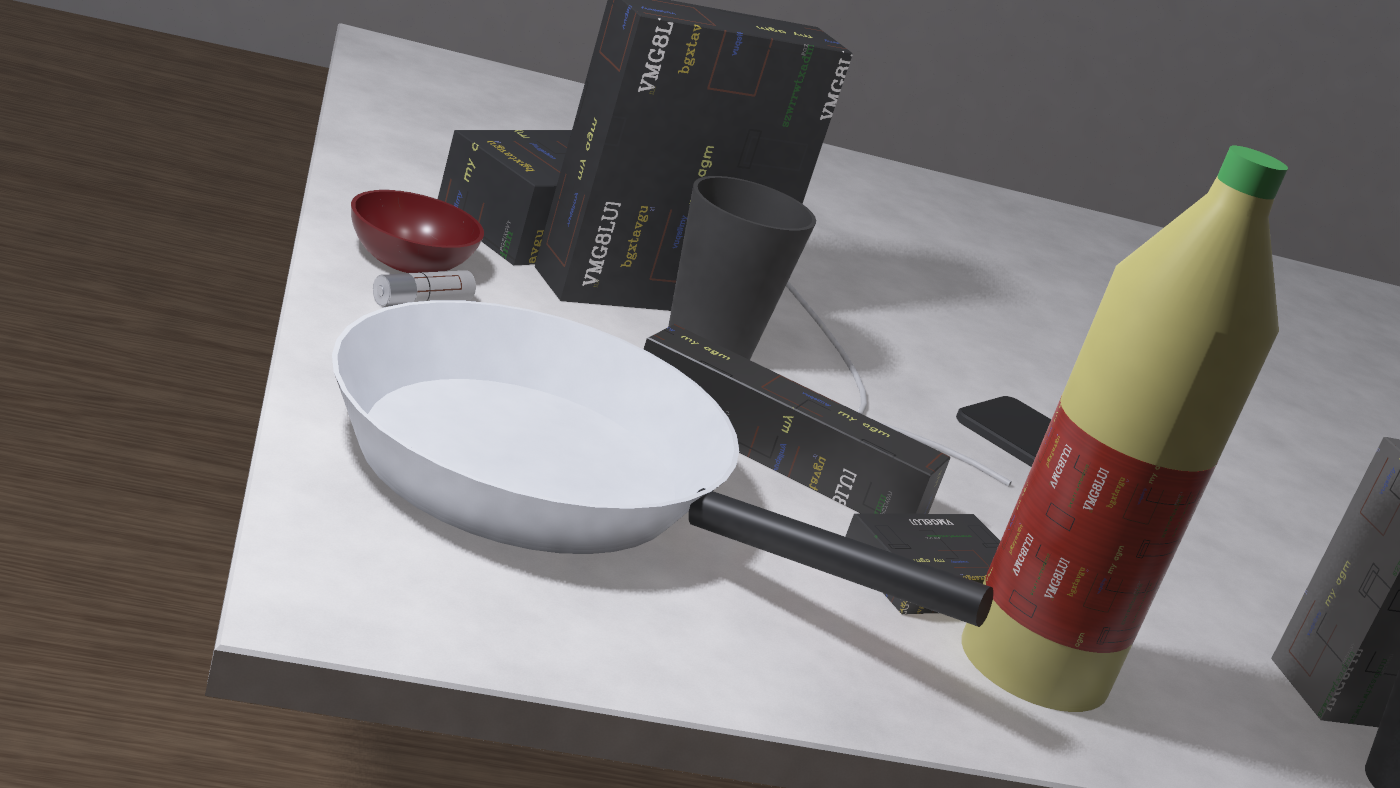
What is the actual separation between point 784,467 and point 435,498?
266 millimetres

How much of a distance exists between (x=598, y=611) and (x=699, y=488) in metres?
0.13

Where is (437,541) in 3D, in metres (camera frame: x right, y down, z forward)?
(-0.139, 0.078, 0.959)

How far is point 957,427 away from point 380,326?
0.44m

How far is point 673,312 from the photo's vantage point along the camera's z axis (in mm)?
1277

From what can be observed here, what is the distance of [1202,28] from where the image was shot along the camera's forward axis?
13.053 ft

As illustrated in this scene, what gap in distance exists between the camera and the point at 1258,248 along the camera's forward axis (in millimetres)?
900

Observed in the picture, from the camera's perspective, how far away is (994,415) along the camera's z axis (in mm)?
1317

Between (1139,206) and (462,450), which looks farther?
(1139,206)

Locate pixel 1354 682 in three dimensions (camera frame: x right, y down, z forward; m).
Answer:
(0.381, 0.168, 1.055)

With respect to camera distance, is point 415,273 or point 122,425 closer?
point 415,273

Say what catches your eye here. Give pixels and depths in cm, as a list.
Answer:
- cup (736, 259): 122.6 cm
- battery (423, 287): 120.6 cm

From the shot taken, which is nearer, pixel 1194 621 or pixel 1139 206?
pixel 1194 621

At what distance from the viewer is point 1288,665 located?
110.0 centimetres

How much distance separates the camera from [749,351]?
127.9 cm

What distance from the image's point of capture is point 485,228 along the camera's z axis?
1344mm

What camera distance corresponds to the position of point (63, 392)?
7.241 feet

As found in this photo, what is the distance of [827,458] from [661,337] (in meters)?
0.14
